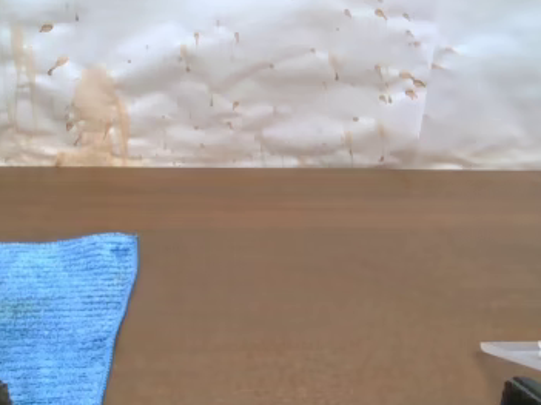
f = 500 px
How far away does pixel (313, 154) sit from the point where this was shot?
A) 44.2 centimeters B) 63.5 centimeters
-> B
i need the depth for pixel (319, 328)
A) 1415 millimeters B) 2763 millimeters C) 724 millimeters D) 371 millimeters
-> D
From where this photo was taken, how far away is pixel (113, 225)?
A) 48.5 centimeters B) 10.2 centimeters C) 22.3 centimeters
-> A
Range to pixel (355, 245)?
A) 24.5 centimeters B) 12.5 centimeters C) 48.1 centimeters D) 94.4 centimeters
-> C
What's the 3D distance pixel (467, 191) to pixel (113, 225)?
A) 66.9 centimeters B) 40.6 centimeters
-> B
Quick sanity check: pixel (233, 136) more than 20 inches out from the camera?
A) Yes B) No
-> A
